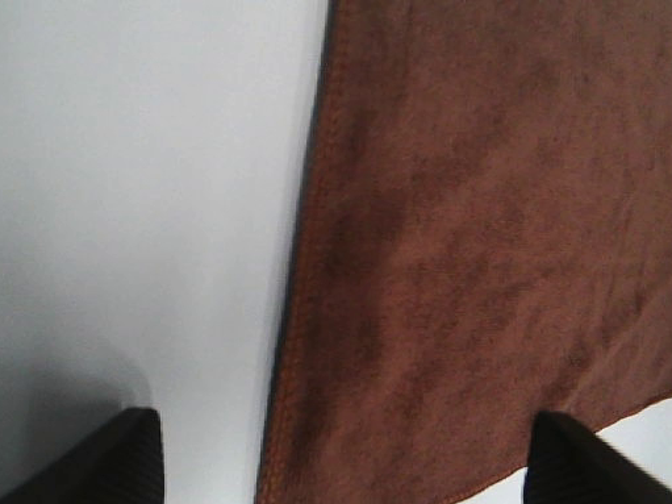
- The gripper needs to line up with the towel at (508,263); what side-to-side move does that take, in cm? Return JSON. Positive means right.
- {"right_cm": 5.3}
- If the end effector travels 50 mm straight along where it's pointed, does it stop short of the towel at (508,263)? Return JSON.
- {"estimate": true}
